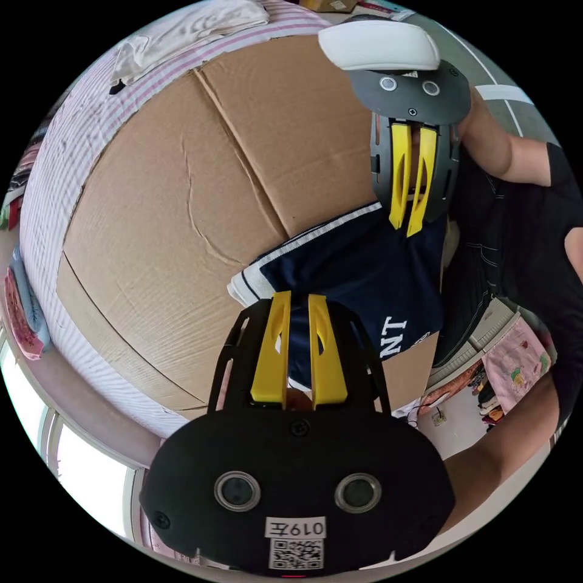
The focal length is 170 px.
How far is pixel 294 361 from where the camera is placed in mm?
373

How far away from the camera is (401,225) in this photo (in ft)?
0.749
